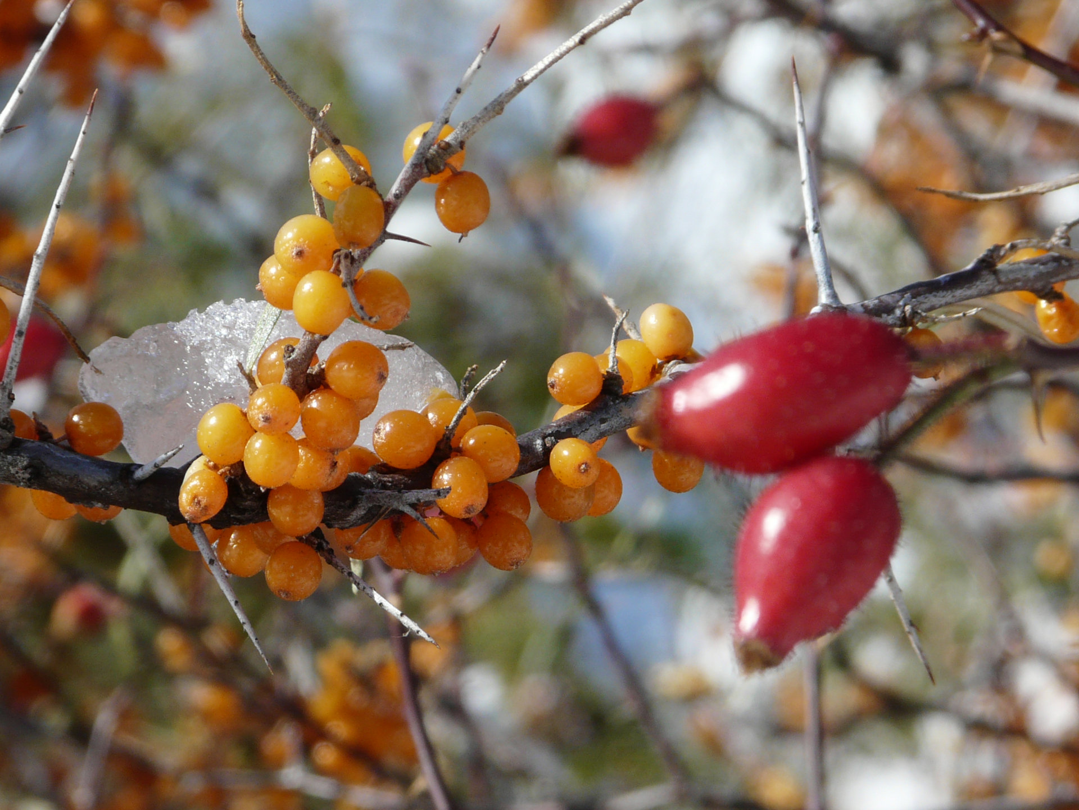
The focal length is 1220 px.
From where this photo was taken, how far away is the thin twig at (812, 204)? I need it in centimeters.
13
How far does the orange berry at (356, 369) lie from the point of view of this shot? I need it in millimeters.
118
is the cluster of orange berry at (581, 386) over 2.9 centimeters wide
No.
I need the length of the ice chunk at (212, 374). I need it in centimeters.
4
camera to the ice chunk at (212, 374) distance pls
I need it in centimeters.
14
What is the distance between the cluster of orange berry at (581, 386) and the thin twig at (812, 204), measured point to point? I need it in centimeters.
3
